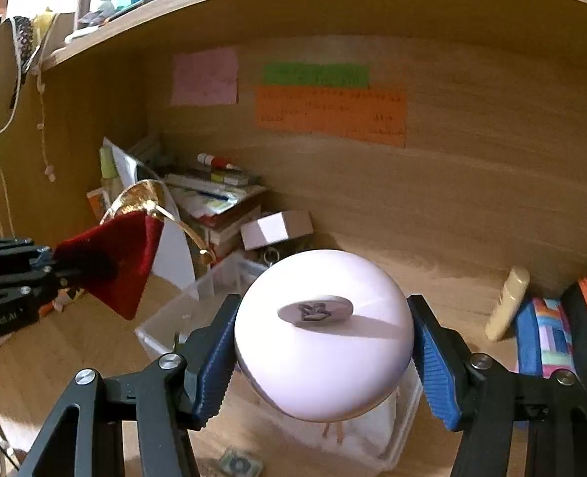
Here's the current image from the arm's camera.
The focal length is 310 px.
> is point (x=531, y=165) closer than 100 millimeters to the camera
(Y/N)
N.
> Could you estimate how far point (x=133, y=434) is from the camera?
Approximately 22.4 centimeters.
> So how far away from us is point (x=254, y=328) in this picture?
Approximately 9.3 centimeters.
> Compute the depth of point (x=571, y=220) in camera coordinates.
Approximately 24.1 centimeters.
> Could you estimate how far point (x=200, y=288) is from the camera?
Approximately 32.1 centimeters.
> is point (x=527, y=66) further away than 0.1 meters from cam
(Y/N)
Y.
